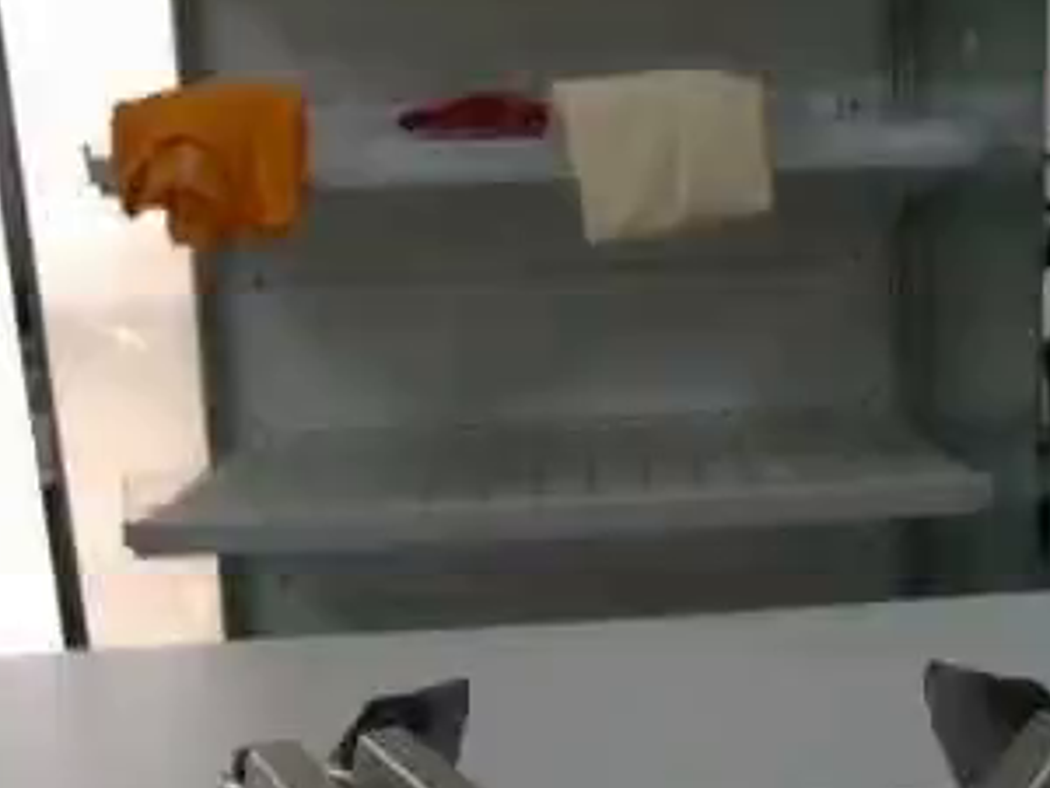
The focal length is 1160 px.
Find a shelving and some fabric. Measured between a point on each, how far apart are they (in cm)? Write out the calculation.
Shelving: at (351, 488), depth ≈ 128.3 cm
Fabric: at (211, 141), depth ≈ 111.2 cm
Gap across the image ≈ 34.9 cm
Depth gap = 128.3 − 111.2 = 17.1 cm
Total distance = √(gap across the image² + depth gap²) = √(34.9² + 17.1²) = 38.9 cm
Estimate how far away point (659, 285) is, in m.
1.54
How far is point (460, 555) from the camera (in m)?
1.55
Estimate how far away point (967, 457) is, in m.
1.33
